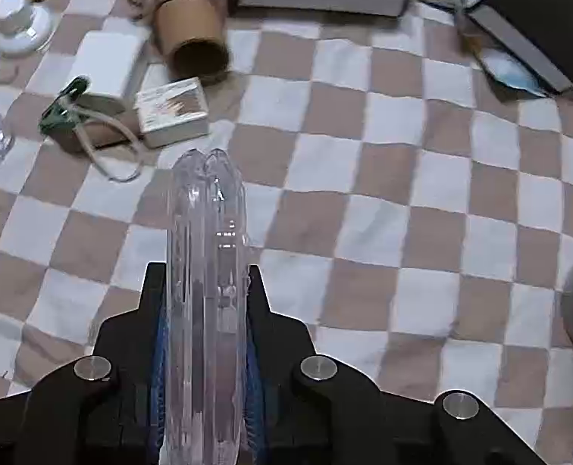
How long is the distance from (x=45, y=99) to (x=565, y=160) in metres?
0.368

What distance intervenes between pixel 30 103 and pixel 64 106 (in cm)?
5.4

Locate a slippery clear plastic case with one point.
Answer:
(205, 306)

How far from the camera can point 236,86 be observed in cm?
28.3

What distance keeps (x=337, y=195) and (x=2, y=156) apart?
0.213m

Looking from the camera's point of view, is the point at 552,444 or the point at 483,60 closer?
the point at 552,444

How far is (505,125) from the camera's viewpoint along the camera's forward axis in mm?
295

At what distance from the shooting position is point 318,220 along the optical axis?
263mm

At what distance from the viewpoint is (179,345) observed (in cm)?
9.6

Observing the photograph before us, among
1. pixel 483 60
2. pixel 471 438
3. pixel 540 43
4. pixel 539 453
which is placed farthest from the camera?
pixel 483 60

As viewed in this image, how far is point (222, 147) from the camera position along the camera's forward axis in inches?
10.67

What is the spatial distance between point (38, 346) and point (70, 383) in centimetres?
19.0

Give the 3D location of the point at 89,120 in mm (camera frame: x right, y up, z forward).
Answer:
(-116, 65, 254)

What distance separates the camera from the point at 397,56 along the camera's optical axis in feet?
0.983

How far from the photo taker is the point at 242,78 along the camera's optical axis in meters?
0.285

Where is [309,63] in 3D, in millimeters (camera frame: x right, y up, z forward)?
(17, 109, 291)

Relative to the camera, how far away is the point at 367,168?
0.900ft

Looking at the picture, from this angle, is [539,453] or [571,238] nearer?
[539,453]
